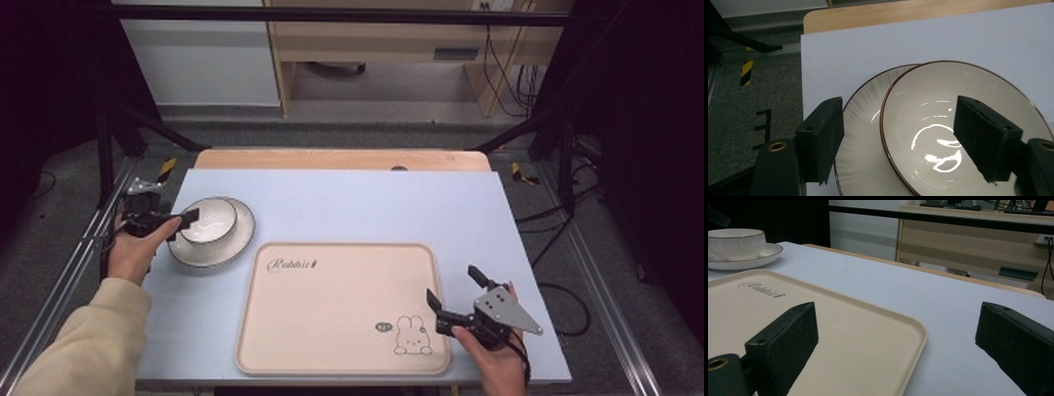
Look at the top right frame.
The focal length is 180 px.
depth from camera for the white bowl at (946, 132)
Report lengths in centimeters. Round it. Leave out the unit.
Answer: 19
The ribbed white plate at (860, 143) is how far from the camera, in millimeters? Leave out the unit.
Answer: 175
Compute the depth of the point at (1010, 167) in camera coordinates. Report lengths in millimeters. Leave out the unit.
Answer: 74
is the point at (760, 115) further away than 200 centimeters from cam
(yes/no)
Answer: No.
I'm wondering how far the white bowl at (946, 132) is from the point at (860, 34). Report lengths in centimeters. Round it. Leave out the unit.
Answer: 19
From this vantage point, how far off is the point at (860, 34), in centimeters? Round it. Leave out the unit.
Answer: 27
